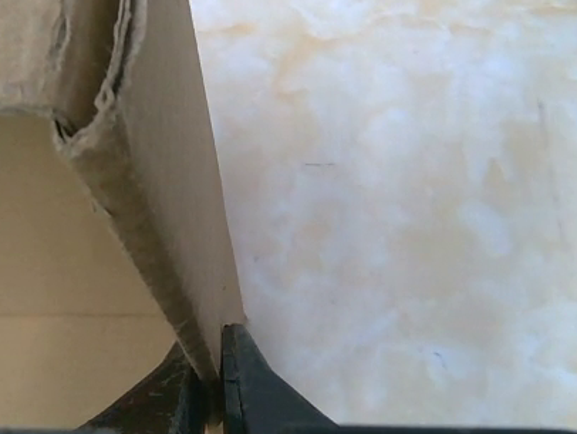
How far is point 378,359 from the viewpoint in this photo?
220mm

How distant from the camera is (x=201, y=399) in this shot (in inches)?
3.55

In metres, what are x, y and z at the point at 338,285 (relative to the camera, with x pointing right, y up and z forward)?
(0.020, -0.028, 0.230)

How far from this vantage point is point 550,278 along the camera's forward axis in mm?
230

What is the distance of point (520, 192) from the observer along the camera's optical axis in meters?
0.24

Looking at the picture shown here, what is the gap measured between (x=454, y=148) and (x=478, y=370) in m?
0.09

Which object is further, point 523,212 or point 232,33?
point 232,33

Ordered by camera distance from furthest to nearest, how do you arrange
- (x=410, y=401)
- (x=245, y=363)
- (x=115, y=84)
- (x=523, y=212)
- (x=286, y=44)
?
(x=286, y=44), (x=523, y=212), (x=410, y=401), (x=245, y=363), (x=115, y=84)

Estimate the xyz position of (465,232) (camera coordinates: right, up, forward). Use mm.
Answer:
(71, -7, 237)

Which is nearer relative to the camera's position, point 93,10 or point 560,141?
point 93,10

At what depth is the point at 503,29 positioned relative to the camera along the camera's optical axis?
0.874ft

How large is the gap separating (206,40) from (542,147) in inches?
6.11

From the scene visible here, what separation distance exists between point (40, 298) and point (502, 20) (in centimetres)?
23.3

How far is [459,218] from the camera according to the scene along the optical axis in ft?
0.78

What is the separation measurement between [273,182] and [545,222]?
112 millimetres

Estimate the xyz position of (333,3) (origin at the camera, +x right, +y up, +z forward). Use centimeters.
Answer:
(2.0, 9.9, 27.3)

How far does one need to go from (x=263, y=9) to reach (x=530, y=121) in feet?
0.42

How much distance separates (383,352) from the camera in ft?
0.73

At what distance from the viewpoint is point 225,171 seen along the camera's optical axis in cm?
24.7

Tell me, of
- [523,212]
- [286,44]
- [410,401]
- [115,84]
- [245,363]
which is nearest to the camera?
[115,84]

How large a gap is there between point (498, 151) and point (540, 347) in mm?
82

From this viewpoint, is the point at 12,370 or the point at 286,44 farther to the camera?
the point at 286,44

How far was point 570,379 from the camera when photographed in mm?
218
